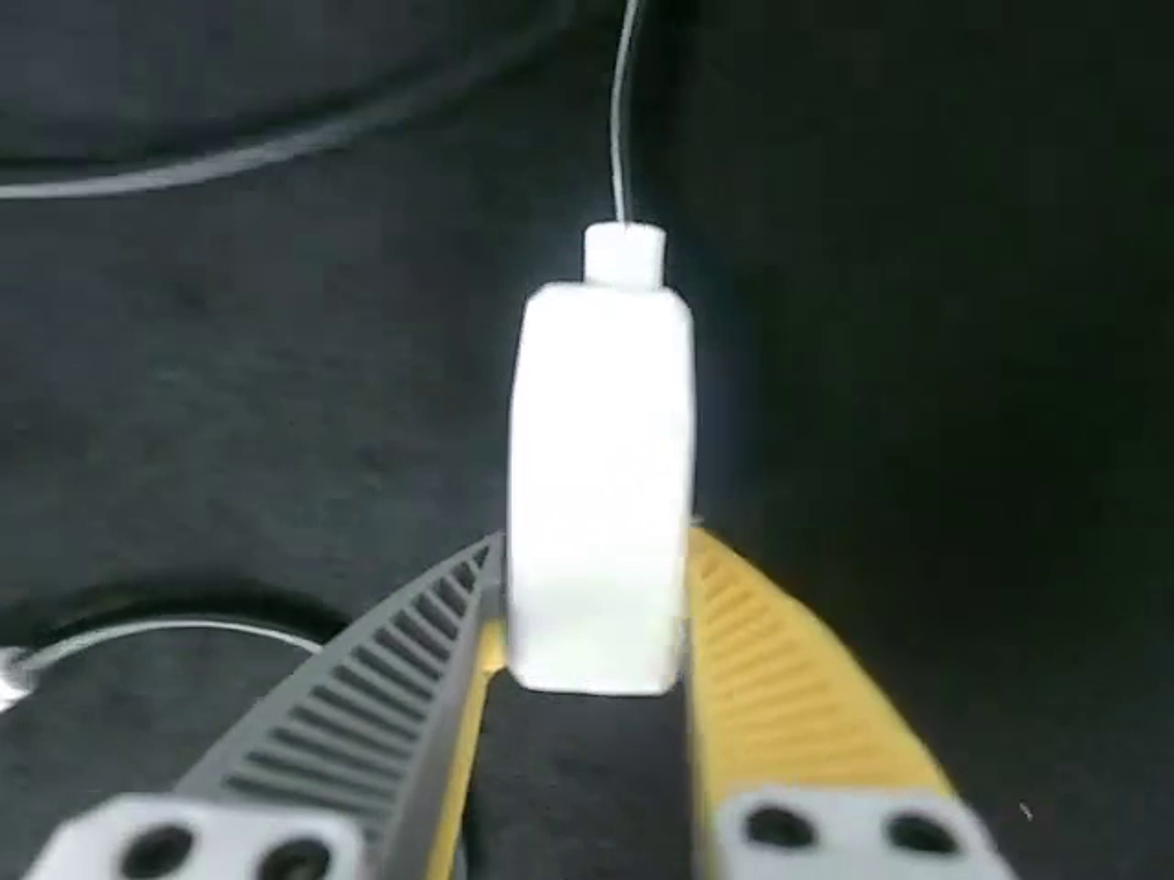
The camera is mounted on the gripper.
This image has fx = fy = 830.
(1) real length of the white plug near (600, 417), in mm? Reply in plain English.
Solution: I'd guess 63mm.
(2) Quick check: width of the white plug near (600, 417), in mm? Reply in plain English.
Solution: I'd estimate 24mm.
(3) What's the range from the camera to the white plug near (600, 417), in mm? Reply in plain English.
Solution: Approximately 106mm.
